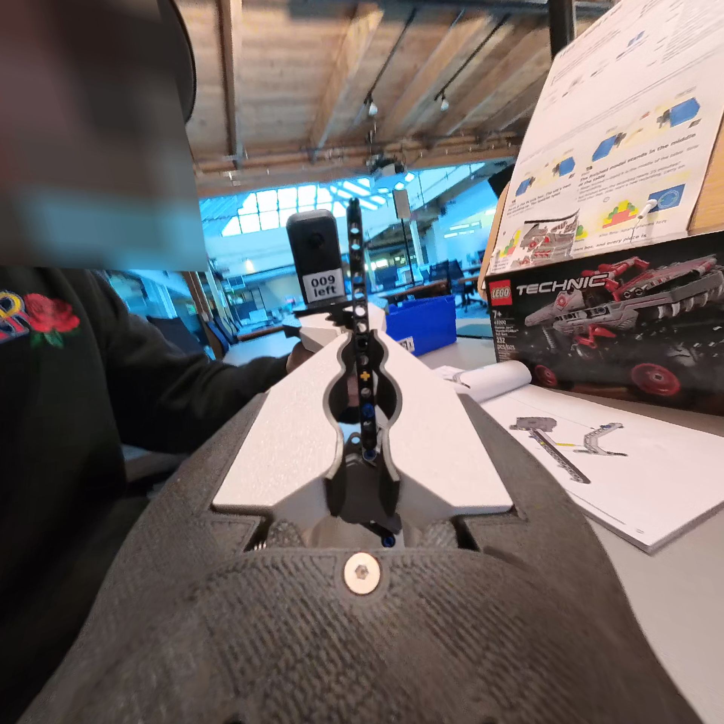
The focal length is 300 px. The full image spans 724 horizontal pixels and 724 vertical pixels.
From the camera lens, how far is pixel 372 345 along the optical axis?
128 mm

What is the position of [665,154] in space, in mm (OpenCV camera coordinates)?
(340, -233, 340)

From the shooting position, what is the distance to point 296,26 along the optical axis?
2.954 meters

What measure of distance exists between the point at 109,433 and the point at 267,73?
4.649 meters

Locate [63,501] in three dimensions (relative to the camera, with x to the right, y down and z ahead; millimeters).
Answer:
(-253, 118, 257)

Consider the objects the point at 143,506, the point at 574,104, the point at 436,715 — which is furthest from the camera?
the point at 574,104

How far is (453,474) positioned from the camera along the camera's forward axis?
0.230ft

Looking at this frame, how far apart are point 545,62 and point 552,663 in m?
6.779

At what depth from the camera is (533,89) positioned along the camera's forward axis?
4980 millimetres

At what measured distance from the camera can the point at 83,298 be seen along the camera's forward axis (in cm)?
33.9

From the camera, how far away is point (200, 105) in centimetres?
368.1

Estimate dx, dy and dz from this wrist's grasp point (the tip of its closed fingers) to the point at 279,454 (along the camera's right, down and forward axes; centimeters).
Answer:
(-2.0, 3.7, -7.8)

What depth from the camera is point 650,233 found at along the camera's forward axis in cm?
33.8

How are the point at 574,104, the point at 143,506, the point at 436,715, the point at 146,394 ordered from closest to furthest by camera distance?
the point at 436,715, the point at 143,506, the point at 146,394, the point at 574,104

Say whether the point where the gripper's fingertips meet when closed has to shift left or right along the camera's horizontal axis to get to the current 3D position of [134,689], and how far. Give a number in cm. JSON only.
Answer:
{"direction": "left", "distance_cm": 2.9}

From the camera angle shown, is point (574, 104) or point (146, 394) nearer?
point (146, 394)

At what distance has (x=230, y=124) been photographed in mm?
4039

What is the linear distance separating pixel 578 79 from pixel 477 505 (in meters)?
0.703

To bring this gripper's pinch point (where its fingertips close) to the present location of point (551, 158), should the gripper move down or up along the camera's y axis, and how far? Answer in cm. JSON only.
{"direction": "up", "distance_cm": 30.9}

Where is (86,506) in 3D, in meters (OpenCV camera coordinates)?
(-0.255, 0.134, 0.281)

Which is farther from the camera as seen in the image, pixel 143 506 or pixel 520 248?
pixel 520 248

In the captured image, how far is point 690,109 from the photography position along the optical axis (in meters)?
0.325

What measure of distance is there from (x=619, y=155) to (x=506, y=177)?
1767mm

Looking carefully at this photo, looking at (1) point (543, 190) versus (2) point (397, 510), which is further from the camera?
(1) point (543, 190)

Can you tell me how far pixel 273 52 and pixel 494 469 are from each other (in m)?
4.619

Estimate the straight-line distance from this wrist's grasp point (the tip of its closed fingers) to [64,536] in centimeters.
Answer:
31.3

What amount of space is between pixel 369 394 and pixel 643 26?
64.2 cm
